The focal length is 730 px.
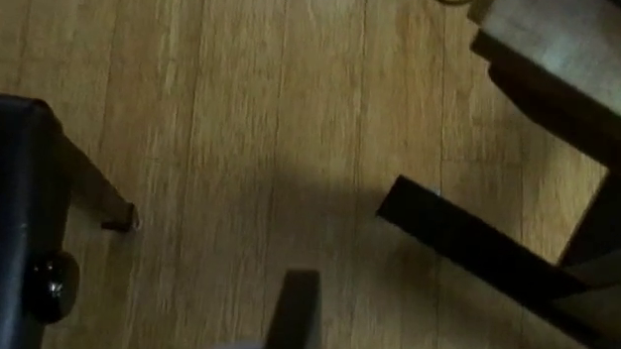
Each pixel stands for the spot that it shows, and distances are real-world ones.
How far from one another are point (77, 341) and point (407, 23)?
2.440 ft

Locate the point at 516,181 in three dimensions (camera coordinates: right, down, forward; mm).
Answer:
(345, 12, 1195)

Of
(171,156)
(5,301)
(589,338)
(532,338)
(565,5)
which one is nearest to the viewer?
(565,5)

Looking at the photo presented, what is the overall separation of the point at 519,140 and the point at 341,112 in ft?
1.000

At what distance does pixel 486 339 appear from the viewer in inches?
43.42

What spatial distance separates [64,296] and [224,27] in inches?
26.75

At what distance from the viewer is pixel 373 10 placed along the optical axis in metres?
1.278

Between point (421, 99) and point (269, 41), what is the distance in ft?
0.906

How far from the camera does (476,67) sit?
1.251 meters

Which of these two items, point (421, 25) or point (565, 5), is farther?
point (421, 25)

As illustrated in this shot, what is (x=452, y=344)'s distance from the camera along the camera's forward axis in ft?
3.611

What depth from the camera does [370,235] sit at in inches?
45.47

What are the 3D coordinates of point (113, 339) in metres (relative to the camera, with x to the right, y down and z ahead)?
(-0.292, 0.248, 1.104)

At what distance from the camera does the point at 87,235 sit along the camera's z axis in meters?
1.160

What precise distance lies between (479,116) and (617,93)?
0.800 meters

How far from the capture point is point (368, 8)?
1.279 meters

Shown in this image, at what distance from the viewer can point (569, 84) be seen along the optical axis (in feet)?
1.432

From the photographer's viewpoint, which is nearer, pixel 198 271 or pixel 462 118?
pixel 198 271

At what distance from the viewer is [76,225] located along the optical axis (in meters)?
1.166

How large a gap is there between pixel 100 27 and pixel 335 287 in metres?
0.592

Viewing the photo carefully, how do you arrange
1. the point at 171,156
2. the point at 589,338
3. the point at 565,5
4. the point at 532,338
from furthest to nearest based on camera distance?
the point at 171,156 > the point at 532,338 > the point at 589,338 > the point at 565,5

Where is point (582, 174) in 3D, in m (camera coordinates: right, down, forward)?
(0.461, -0.002, 1.200)
